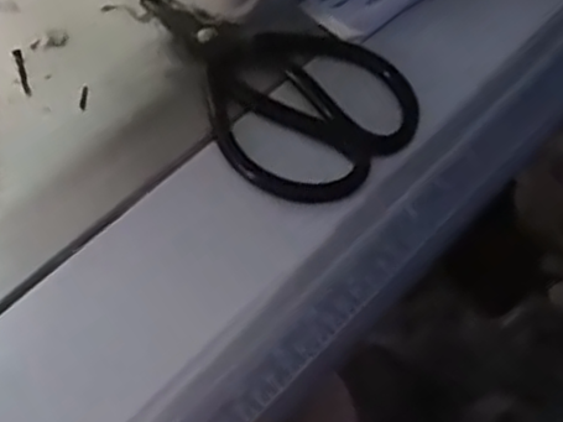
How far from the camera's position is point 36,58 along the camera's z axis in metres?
0.47

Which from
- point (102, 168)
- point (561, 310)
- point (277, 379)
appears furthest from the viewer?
point (561, 310)

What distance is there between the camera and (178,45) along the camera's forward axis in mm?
480

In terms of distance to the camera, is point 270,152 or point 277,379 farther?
point 270,152

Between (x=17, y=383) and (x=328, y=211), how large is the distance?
16.3 centimetres

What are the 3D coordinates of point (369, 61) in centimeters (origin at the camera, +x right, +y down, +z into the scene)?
(4.7, -8.1, 48.0)

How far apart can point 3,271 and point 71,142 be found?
7.9 centimetres

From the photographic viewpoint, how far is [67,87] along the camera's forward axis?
0.47 meters

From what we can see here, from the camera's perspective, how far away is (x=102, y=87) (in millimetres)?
466

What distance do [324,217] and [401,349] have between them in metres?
0.33

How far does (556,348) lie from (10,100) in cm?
47.3

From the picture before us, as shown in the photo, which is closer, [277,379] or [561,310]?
[277,379]

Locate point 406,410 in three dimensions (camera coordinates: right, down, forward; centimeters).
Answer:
(9.6, 15.4, 70.2)

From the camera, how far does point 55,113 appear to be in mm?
455

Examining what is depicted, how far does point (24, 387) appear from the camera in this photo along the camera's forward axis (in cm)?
36.5

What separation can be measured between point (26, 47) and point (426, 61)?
218mm

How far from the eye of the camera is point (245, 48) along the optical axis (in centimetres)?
47.6

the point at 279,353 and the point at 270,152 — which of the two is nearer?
the point at 279,353

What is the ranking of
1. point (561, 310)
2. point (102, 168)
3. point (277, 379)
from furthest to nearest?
point (561, 310) > point (102, 168) > point (277, 379)

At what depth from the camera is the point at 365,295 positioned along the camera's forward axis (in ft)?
1.39

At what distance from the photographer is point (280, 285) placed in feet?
1.32

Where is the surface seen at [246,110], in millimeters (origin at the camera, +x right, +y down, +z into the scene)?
(-19, -52, 460)

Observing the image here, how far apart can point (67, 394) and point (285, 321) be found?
0.10m
